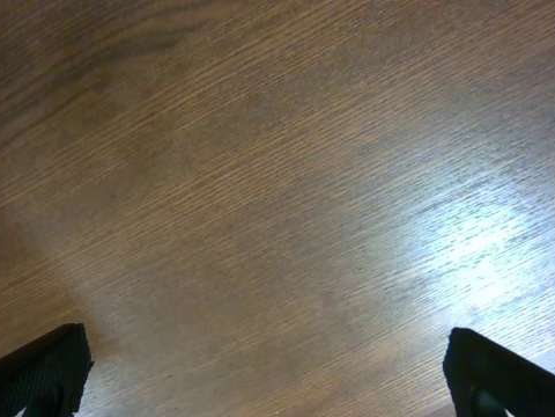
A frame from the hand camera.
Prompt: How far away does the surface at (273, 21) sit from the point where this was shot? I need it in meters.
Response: The depth is 0.200 m.

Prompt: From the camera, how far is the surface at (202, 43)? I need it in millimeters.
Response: Somewhere near 201 mm.

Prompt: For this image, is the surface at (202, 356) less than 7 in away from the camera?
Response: No.

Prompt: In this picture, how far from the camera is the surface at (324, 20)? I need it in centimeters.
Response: That's 20.1 cm.

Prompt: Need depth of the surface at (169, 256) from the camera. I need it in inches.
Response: About 9.1 in from the camera.

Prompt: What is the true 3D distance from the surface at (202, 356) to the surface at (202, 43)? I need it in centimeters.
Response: ~19.5 cm

